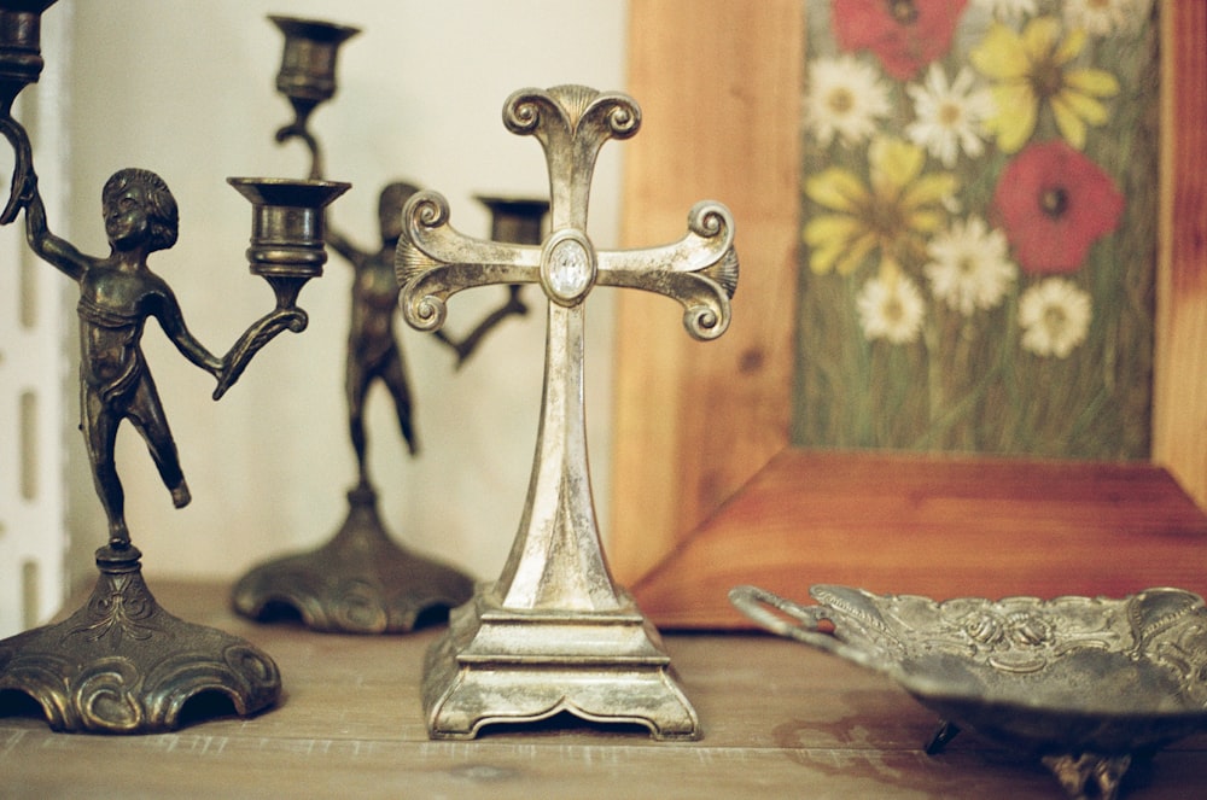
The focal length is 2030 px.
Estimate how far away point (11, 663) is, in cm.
62.8
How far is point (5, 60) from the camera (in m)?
0.614
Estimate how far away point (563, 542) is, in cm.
65.2
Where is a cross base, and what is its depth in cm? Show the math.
Position in the image: (550, 670)
Edge pixels: (425, 665), (674, 677)
Span in pixels = √((674 − 425)² + (677 − 665)²) = 249 px
Actual span ≈ 7.8 cm
Distance = focal length × actual span / span in pixels = 2030 × 7.8 / 249 = 63.6 cm
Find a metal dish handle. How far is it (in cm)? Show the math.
Position in the image: (788, 629)
Edge pixels: (730, 589), (875, 665)
Span in pixels = √((875 − 730)² + (665 − 589)²) = 164 px
Actual span ≈ 4.7 cm
Distance = focal length × actual span / span in pixels = 2030 × 4.7 / 164 = 58.2 cm
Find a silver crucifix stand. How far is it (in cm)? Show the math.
Position in the image: (560, 539)
Edge pixels: (550, 713), (575, 86)
Span in pixels = √((575 − 550)² + (713 − 86)²) = 627 px
Actual span ≈ 20.1 cm
Distance = focal length × actual span / span in pixels = 2030 × 20.1 / 627 = 65.1 cm
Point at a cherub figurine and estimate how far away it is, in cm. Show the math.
Position in the image: (121, 328)
Edge pixels: (114, 176), (128, 546)
Span in pixels = √((128 − 114)² + (546 − 176)²) = 370 px
Actual span ≈ 11.5 cm
Distance = focal length × actual span / span in pixels = 2030 × 11.5 / 370 = 63.1 cm
